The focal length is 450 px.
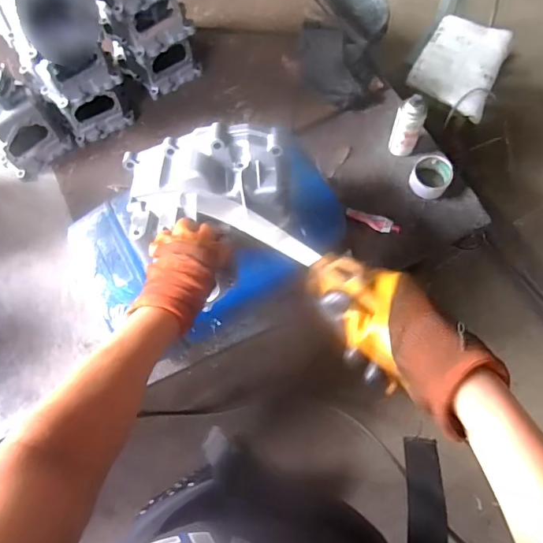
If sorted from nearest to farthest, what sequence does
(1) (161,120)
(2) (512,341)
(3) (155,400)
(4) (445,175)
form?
(4) (445,175), (1) (161,120), (3) (155,400), (2) (512,341)

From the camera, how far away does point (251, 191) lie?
24.06 inches

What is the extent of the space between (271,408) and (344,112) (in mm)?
814

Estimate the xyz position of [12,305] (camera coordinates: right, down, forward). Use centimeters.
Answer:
(-56.0, 7.4, 93.7)

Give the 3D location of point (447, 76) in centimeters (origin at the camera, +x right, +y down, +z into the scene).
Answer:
(49.2, -54.8, 128.3)

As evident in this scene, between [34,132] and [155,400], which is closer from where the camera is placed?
[34,132]

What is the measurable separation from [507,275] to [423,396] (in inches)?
50.38

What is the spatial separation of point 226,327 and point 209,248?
41.5 cm

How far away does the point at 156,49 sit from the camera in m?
1.027

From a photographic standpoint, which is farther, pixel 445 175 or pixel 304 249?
pixel 445 175

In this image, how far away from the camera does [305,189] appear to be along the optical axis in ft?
2.495

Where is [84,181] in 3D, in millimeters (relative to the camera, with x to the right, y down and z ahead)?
(-448, -214, 1052)

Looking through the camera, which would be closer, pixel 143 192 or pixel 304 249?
pixel 304 249

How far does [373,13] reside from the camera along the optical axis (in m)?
1.394

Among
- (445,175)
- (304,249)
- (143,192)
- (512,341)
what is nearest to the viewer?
(304,249)

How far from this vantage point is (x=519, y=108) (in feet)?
5.927

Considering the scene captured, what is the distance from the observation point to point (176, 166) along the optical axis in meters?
0.614

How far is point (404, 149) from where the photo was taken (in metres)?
1.049

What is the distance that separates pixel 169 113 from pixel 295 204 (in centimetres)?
56.8

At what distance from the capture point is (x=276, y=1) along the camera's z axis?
1228 mm

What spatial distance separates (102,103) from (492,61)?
42.42 inches

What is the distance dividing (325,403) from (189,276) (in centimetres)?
81.1

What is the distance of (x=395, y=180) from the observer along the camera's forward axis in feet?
3.434
